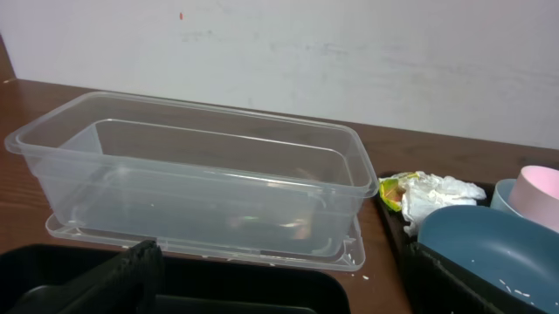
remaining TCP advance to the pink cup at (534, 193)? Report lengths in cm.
19.5 centimeters more.
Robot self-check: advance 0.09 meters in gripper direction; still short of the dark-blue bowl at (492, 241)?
yes
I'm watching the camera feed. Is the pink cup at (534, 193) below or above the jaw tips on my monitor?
In the picture, the pink cup at (534, 193) is above the jaw tips.
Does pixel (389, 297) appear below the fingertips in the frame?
Yes.
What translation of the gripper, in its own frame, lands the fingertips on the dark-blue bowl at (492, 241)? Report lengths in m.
Shift 0.244 meters to the right, 0.158 meters down and 0.180 meters forward.
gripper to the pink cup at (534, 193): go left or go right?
Looks like right.
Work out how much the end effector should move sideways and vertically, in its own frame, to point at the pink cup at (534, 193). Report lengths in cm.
To line the gripper up with the pink cup at (534, 193) in its own frame, it should move 28.4 centimeters to the right and 10.2 centimeters down.
